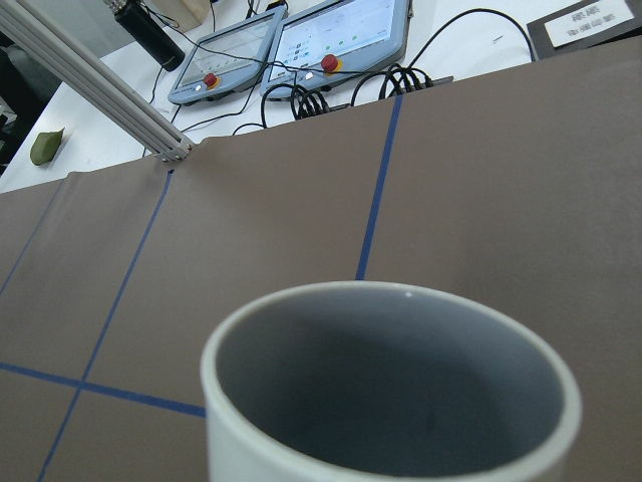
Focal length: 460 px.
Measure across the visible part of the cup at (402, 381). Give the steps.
True size ≈ 8.3 cm
Opposite edges: (202, 381), (575, 381)
Size in pixels = 575 − 202 = 373 px
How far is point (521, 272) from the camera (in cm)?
38.4
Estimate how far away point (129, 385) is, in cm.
56.8
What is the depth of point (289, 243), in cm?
54.5
